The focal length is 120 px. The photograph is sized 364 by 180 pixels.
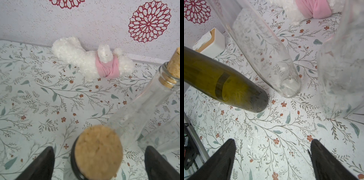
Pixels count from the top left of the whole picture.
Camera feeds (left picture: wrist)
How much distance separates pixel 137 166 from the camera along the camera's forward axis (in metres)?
0.350

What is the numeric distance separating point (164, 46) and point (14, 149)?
70.6cm

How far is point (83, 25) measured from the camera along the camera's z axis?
524 millimetres

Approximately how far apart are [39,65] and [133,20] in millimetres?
436

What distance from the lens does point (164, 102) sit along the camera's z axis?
0.465m

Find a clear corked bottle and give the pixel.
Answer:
[142,108]

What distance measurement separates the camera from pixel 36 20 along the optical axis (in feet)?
1.742

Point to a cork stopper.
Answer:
[98, 153]

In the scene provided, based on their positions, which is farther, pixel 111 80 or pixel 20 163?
pixel 111 80

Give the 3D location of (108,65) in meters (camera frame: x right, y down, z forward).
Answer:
(0.064, -0.083, 0.417)

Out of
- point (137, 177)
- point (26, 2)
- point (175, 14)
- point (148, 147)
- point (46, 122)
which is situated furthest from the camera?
point (26, 2)

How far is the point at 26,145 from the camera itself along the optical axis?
0.370 m

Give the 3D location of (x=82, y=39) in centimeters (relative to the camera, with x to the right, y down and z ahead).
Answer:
(-3.7, -23.0, 57.8)

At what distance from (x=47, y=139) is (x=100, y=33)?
45.1 centimetres

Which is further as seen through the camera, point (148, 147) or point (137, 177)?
point (137, 177)

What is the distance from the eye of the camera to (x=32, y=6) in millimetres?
487

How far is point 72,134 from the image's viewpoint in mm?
389

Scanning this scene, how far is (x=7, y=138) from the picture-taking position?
1.237 ft

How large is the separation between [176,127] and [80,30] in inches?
19.71
